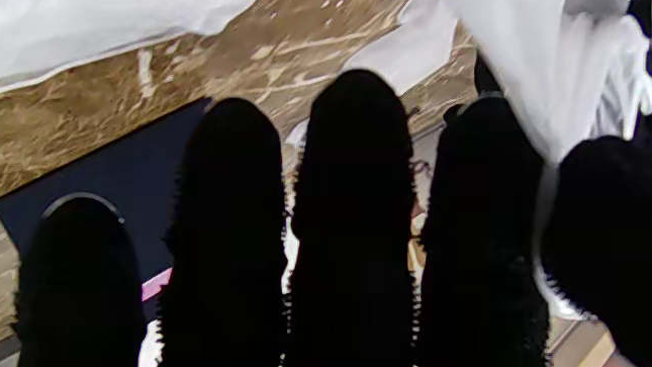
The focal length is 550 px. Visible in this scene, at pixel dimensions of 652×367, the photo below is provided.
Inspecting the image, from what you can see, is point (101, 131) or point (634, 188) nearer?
point (634, 188)

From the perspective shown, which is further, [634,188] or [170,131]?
[170,131]

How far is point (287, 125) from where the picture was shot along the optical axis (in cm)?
43.9

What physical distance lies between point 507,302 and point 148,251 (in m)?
0.229

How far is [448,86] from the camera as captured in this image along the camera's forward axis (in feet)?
2.132

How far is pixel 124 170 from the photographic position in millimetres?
295

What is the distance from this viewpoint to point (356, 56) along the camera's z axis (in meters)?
0.400

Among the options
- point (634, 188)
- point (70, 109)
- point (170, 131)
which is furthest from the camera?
point (170, 131)

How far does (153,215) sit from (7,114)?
82mm

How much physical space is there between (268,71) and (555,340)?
2.145 ft

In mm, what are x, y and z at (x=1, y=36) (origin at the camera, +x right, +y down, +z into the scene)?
(-108, -48, 192)

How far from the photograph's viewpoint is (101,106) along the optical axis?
0.268 metres

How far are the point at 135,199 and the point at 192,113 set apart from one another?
58 millimetres

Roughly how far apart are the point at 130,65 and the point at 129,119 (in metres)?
0.047

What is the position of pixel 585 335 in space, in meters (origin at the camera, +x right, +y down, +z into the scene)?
(0.397, 0.232, 0.813)

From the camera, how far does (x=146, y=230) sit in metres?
0.285

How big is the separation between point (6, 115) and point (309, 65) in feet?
0.617

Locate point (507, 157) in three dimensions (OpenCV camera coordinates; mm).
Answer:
(30, -4, 90)

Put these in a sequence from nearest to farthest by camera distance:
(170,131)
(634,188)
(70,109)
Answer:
(634,188), (70,109), (170,131)

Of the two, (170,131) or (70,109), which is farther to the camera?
(170,131)

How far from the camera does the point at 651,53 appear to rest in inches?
5.03

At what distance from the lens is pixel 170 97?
0.982 feet

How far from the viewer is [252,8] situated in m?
0.276
